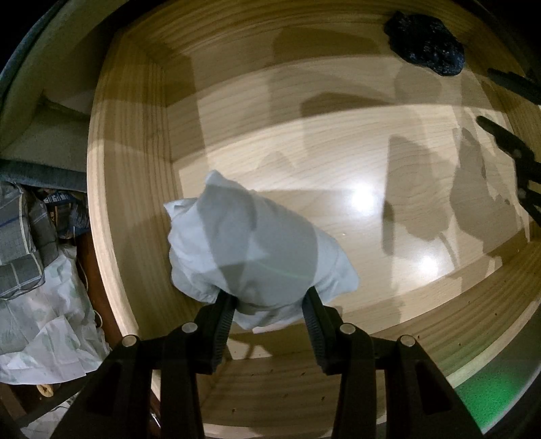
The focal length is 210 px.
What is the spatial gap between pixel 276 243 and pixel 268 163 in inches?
2.11

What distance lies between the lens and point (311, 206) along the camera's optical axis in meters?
0.122

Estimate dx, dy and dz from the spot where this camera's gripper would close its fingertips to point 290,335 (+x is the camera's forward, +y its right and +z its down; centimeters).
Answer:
(1.6, 1.8, 4.4)

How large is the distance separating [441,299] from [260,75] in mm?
222

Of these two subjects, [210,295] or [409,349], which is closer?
[409,349]

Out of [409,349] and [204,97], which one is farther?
[204,97]

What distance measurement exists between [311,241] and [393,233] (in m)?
0.059

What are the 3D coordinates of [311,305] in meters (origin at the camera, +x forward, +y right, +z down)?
(0.092, 0.021, 0.034)

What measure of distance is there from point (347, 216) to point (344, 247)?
1.9 cm

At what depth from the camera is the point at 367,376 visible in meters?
0.047

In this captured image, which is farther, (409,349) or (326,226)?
(326,226)

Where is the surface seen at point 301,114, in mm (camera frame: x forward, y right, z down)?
(119, 22, -78)

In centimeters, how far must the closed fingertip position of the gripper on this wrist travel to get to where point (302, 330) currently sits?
5.0

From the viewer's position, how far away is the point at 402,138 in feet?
0.362

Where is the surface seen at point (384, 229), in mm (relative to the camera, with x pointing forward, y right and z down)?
(117, 74, -3)

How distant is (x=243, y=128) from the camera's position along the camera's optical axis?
12.5 centimetres

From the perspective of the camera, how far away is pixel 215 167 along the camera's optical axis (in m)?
0.129

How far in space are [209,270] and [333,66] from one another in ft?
0.538

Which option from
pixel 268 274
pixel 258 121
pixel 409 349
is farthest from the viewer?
pixel 258 121

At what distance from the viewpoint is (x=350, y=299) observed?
0.126m

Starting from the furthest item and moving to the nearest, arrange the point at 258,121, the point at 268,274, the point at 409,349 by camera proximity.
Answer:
the point at 258,121, the point at 268,274, the point at 409,349

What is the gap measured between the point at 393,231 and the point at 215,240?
10.8 cm

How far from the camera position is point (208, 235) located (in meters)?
0.099

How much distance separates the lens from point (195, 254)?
101 millimetres

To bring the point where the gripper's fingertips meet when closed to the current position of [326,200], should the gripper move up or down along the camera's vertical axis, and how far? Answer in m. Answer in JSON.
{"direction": "up", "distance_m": 0.054}

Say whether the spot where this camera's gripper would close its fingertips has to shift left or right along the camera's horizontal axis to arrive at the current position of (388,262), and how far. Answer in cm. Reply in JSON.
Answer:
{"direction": "right", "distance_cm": 7.9}

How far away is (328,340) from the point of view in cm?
6.9
